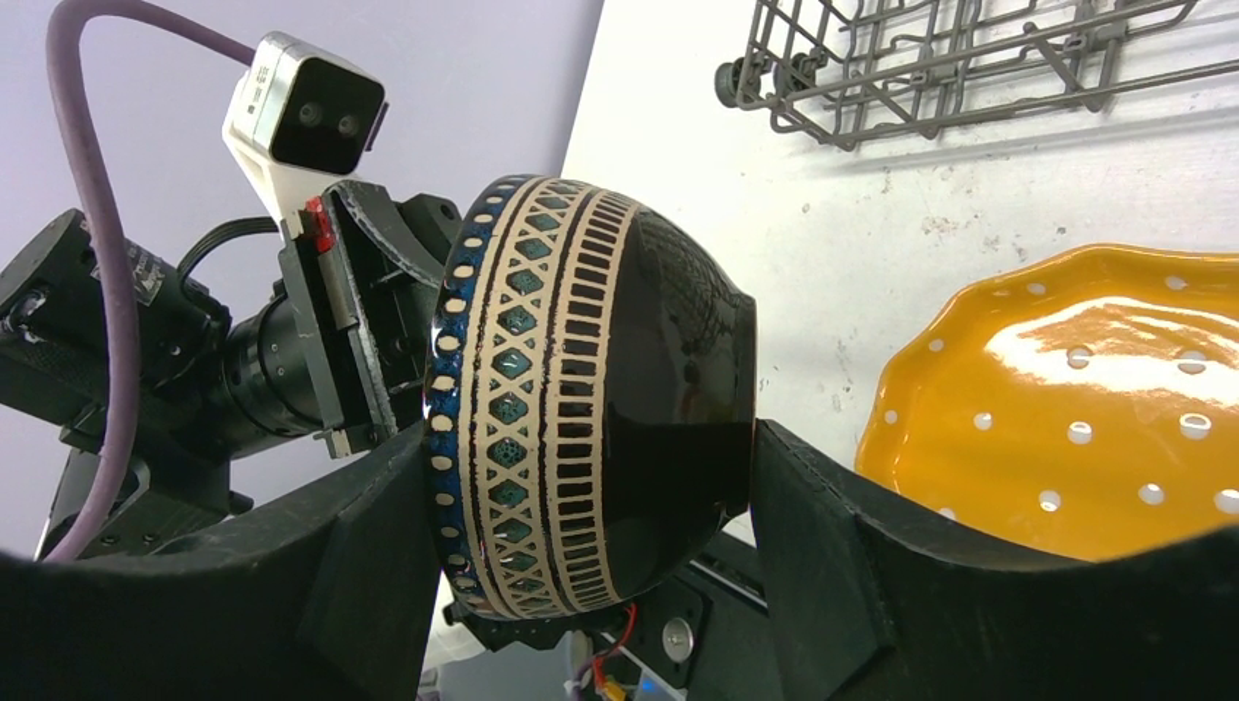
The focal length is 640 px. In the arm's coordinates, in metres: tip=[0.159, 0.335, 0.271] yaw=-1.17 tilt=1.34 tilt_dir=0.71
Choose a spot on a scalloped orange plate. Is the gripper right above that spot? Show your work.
Scalloped orange plate: pixel (1051, 431)
Going straight down, the gripper lands at: (994, 486)
Error right in the image ≈ 0.026 m
Error up in the image ≈ 0.020 m
Image right, in the arm's axes = (cos(yaw), sin(yaw)) = (cos(-1.17), sin(-1.17)) = (0.390, -0.921)
Image up, in the arm's axes = (-sin(yaw), cos(yaw)) = (0.921, 0.390)
Move = error right × image right + error up × image up = 0.026 × (0.390, -0.921) + 0.020 × (0.921, 0.390) = (0.029, -0.016) m
Goal = tip + move = (0.159, 0.335) + (0.029, -0.016) = (0.188, 0.319) m
Length of the move = √(0.029² + (-0.016)²) = 0.033 m
Lined up (within 0.02 m)? 0.033 ≥ 0.02, so no
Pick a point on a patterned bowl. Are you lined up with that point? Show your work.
Patterned bowl: pixel (591, 376)
Going straight down, the gripper lands at: (994, 486)
Error right in the image ≈ 0.030 m (measured parallel to the ground, though from here the point appears left of the landing spot)
Error up in the image ≈ 0.001 m
Image right, in the arm's axes = (cos(yaw), sin(yaw)) = (cos(-1.17), sin(-1.17)) = (0.390, -0.921)
Image up, in the arm's axes = (-sin(yaw), cos(yaw)) = (0.921, 0.390)
Move = error right × image right + error up × image up = 0.030 × (0.390, -0.921) + 0.001 × (0.921, 0.390) = (0.013, -0.027) m
Goal = tip + move = (0.159, 0.335) + (0.013, -0.027) = (0.172, 0.308) m
Length of the move = √(0.013² + (-0.027)²) = 0.030 m
Lined up (within 0.02 m)? 0.030 ≥ 0.02, so no
